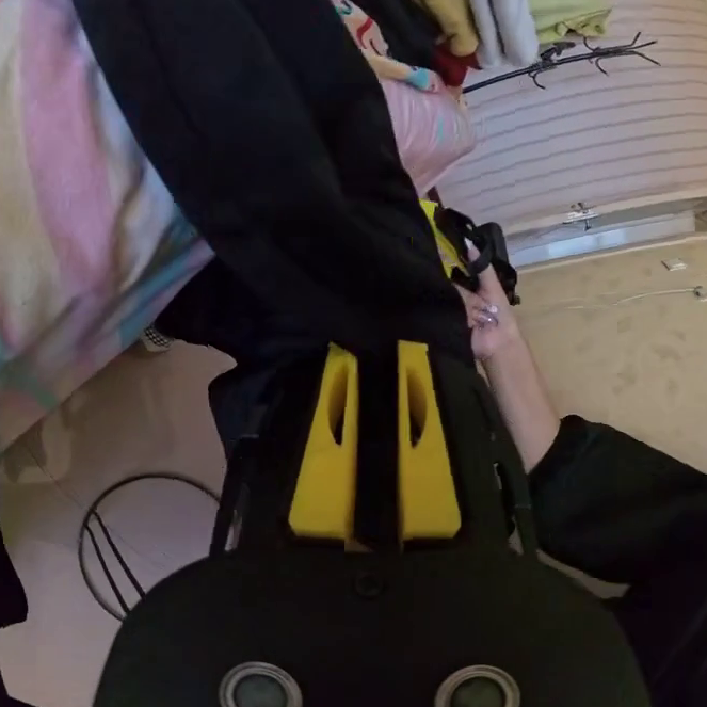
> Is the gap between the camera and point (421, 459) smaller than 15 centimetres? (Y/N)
Y
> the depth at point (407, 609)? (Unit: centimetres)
I'd say 4.2 centimetres.
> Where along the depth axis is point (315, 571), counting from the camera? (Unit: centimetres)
Looks like 4.9 centimetres.
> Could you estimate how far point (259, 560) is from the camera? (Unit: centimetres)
I'd estimate 5.1 centimetres.
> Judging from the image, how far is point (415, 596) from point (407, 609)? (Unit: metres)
Approximately 0.003 metres.
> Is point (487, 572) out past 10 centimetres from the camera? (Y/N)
N
